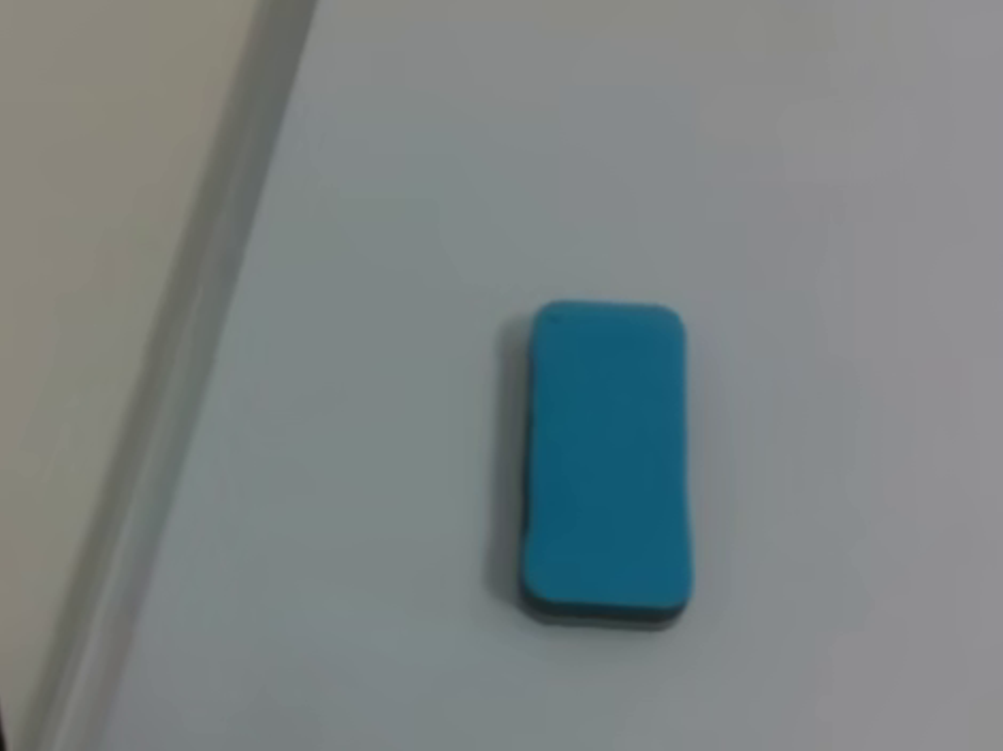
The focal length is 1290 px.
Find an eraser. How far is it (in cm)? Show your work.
Location: (602, 464)
Edge pixels: (523, 462), (688, 462)
Size in pixels = 688 - 523 = 165 px
Physical size ≈ 5.2 cm
Distance = focal length · physical size / size in pixels = 1290 · 5.2 / 165 = 40.7 cm
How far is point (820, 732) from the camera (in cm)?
37.5
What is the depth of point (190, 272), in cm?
48.6
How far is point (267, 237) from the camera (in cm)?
48.6
